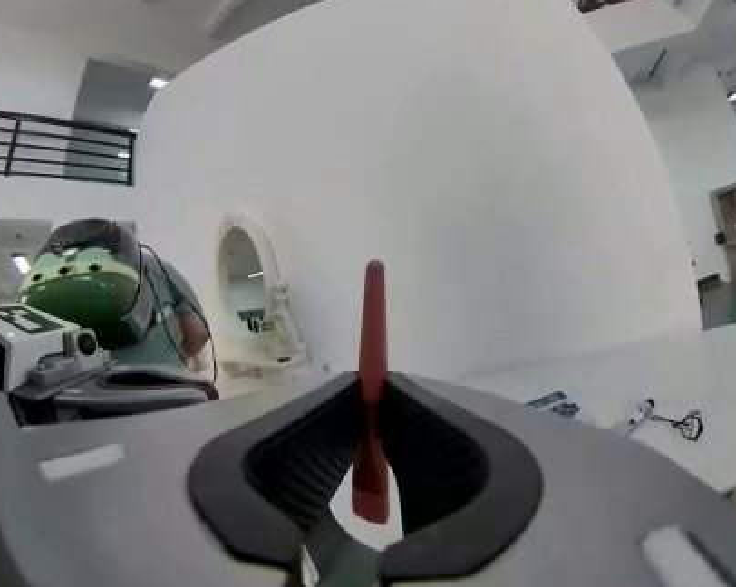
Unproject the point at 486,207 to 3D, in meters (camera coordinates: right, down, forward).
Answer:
(0.332, -0.234, 0.696)

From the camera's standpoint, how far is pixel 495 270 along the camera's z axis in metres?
0.717

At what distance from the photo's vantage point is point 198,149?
5.004ft

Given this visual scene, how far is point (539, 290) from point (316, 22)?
143.6cm

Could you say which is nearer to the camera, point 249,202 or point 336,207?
point 336,207

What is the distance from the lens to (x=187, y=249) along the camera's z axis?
174.3 centimetres

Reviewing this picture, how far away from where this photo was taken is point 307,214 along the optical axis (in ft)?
3.483

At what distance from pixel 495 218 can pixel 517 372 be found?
1.406 feet

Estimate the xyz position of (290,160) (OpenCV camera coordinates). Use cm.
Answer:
(-33.9, -56.7, 106.8)

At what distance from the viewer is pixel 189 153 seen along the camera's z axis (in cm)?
160.8

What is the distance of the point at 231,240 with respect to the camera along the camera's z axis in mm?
1371

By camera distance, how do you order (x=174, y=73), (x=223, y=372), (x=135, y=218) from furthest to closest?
(x=174, y=73) > (x=135, y=218) > (x=223, y=372)

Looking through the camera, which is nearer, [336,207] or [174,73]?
[336,207]

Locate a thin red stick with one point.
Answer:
(370, 372)

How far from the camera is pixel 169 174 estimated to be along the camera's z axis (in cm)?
185.1

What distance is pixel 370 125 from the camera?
0.837m

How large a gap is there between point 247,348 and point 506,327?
3.928 ft

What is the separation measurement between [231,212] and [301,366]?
91.7cm
